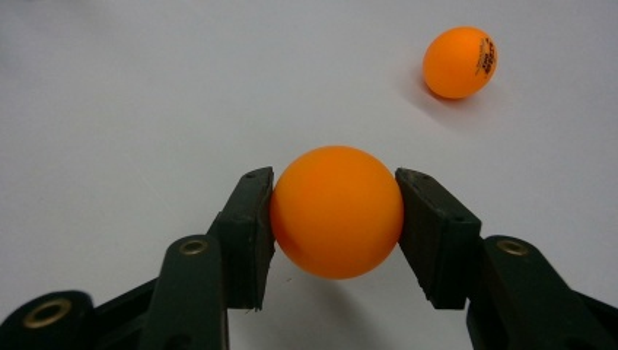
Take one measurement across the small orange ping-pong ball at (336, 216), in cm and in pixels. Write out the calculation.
Physical size ≈ 3.4 cm
Edges: (336, 146), (336, 277)
Size in pixels = 277 - 146 = 131 px
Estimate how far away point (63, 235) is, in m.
0.141
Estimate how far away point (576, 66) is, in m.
0.221
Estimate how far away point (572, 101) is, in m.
0.204
